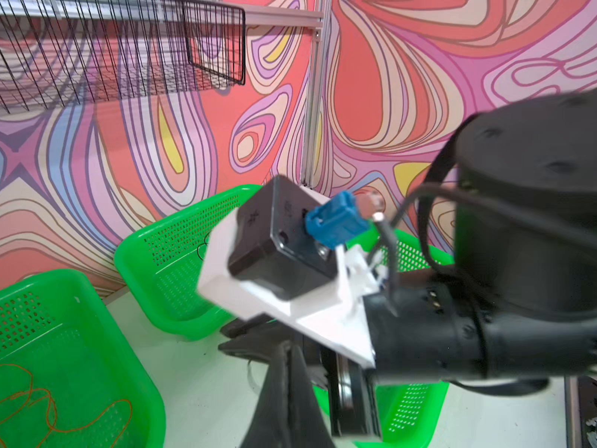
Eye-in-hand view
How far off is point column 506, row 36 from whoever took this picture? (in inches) 19.1
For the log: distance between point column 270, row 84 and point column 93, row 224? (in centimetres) 50.6
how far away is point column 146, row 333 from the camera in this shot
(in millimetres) 443
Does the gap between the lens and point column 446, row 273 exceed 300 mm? no
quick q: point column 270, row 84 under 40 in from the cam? yes
